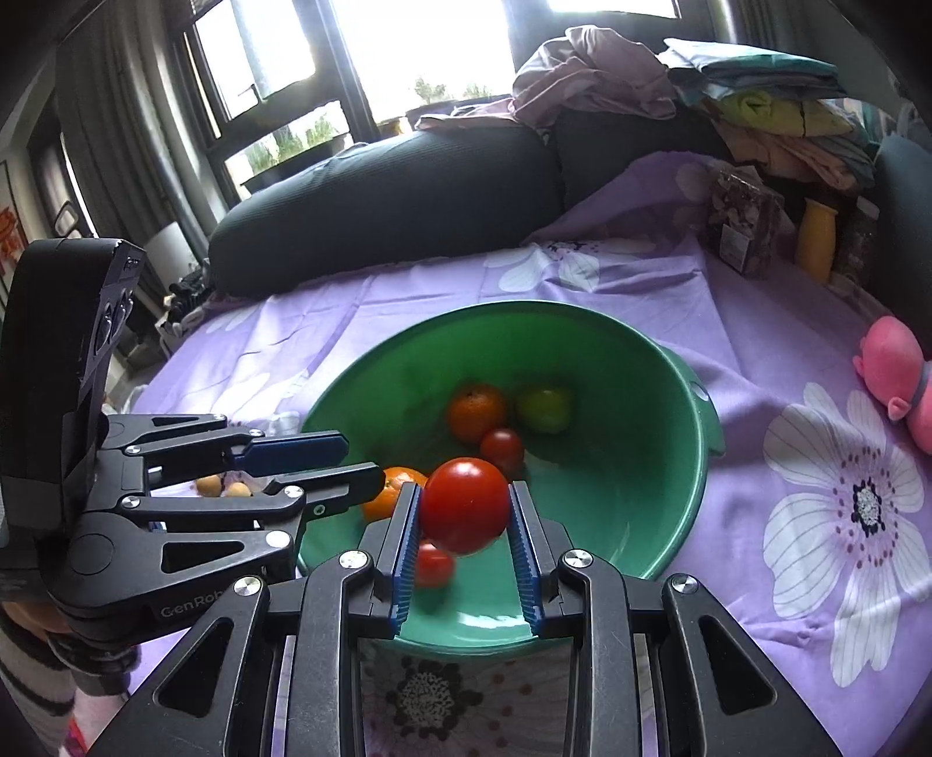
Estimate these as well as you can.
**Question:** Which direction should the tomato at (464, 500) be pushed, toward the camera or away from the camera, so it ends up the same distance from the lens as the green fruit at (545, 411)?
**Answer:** away from the camera

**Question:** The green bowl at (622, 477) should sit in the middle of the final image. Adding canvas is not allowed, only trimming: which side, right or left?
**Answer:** left

